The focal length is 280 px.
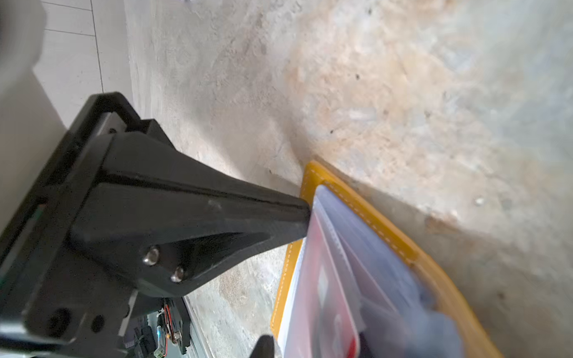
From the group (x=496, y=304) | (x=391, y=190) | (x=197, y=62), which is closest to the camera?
(x=496, y=304)

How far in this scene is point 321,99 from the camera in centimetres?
11.3

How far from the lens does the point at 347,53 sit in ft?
0.33

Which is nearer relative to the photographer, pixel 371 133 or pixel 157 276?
pixel 371 133

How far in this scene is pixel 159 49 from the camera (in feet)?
1.06

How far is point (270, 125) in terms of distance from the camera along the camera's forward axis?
5.78 inches

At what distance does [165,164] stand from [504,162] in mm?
107

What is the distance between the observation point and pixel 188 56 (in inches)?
9.59

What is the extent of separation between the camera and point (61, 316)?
0.296ft

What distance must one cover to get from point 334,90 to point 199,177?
2.35 inches

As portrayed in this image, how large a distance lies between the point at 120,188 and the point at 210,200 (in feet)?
0.10

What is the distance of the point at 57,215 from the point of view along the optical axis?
0.10 m

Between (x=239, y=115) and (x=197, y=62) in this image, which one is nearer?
(x=239, y=115)

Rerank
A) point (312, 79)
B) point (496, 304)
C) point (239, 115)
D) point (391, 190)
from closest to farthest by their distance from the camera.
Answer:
point (496, 304), point (391, 190), point (312, 79), point (239, 115)

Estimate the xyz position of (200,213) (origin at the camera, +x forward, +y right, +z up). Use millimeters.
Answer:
(101, -31, -12)

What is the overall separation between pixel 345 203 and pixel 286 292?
71 mm

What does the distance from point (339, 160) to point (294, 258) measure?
0.06 m

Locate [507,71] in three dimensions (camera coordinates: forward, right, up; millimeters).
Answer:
(61, 49, 22)

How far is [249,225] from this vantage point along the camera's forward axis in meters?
0.11

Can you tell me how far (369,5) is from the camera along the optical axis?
0.09m

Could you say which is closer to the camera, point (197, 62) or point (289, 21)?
point (289, 21)

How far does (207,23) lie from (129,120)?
0.315 ft

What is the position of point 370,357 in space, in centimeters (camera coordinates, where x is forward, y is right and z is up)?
(7.8, 2.4, -4.8)
